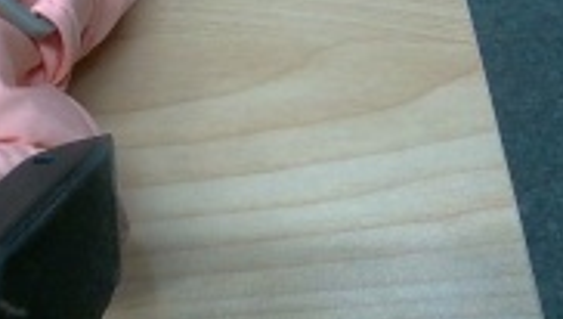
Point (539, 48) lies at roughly 105.9 cm from the camera.
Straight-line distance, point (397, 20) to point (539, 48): 97.5 cm.
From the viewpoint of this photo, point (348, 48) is 16.8 cm away.
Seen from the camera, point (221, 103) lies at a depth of 15.6 cm.
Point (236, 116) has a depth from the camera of 15.4 cm.
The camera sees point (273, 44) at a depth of 16.8 cm.
